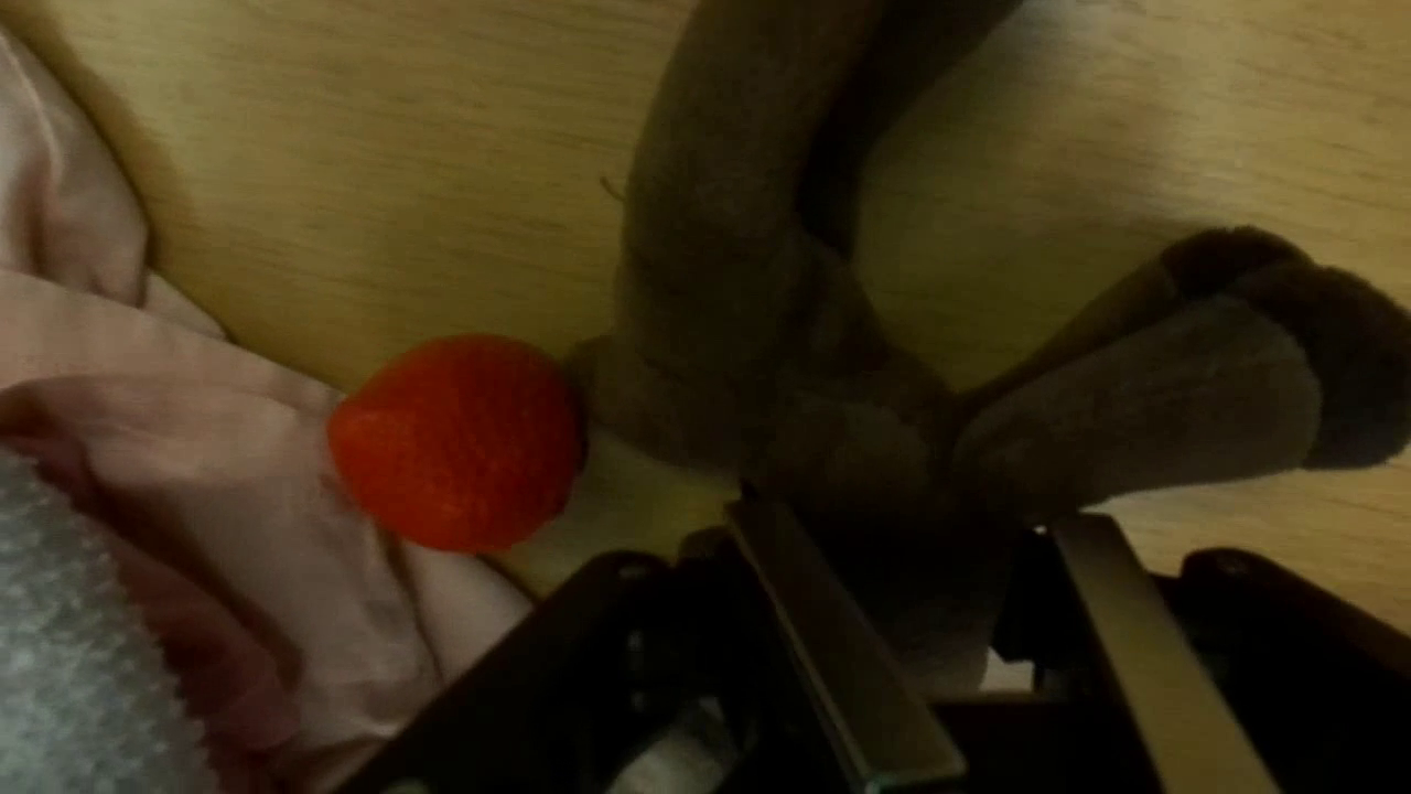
Query: After releasing the round red plush toy at x=458, y=431, which way in the camera image should the wrist move to get to the dark brown plush toy at x=1227, y=371, right or left? Answer in JSON.
Result: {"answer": "right"}
Query: Does a push to the right in the image carry the round red plush toy at x=458, y=431 away from or toward the dark brown plush toy at x=1227, y=371? Answer in JSON.
Result: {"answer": "toward"}
